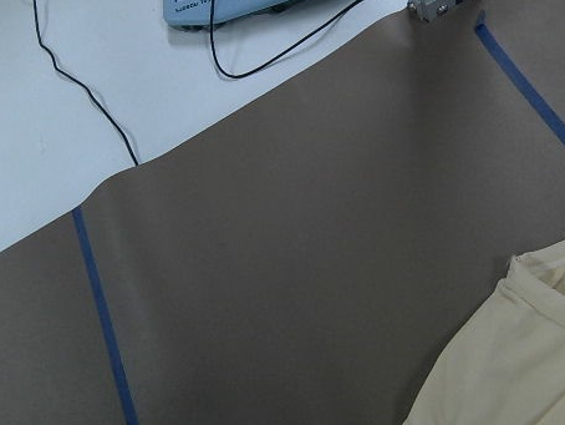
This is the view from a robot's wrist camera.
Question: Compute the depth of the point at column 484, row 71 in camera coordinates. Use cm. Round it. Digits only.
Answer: 46

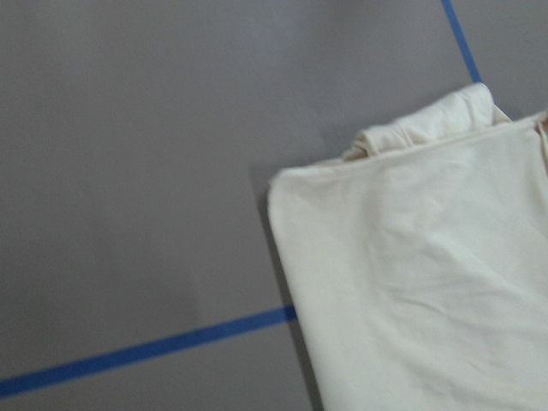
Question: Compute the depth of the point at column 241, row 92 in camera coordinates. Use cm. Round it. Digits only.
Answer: 30

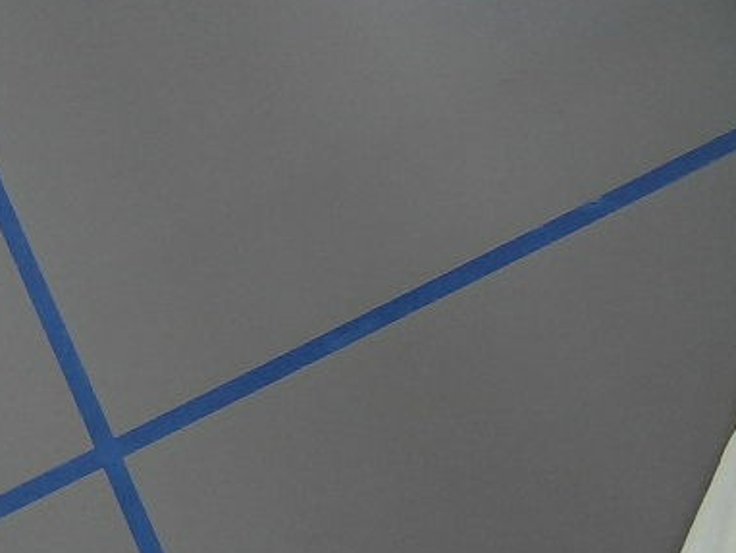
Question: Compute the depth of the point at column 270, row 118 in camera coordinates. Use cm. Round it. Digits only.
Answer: 45

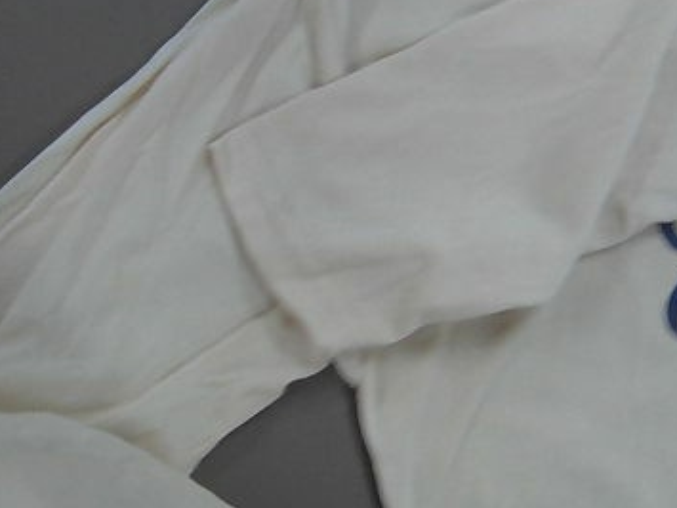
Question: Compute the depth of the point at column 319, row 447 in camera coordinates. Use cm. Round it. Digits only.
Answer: 33

